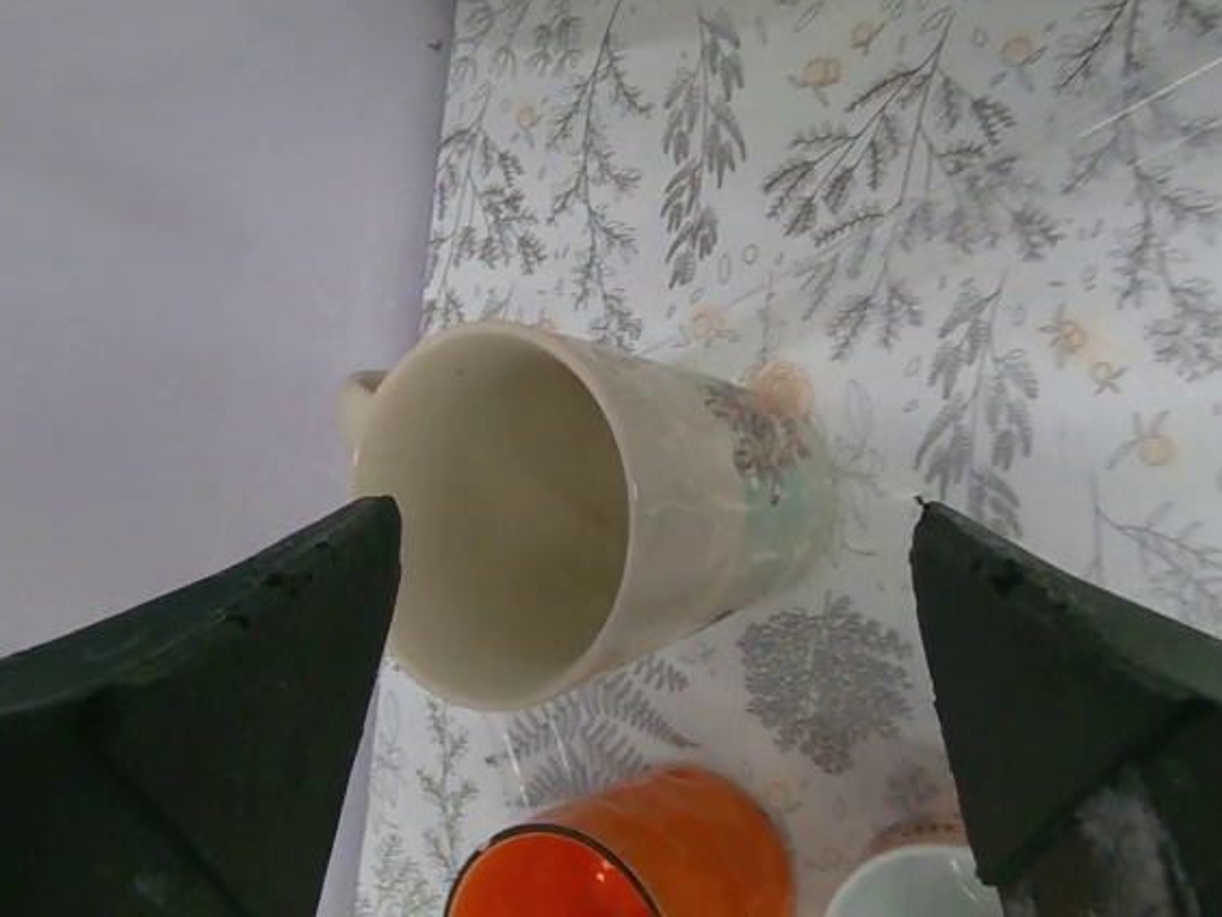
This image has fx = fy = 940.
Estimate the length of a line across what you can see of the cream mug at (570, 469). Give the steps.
True span ~ 8.5 cm
Edges: (504, 324), (653, 649)
Span in pixels = sqrt((653 - 504)**2 + (649 - 324)**2) = 358 px
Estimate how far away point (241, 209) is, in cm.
35.5
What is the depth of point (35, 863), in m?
0.065
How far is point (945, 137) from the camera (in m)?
0.313
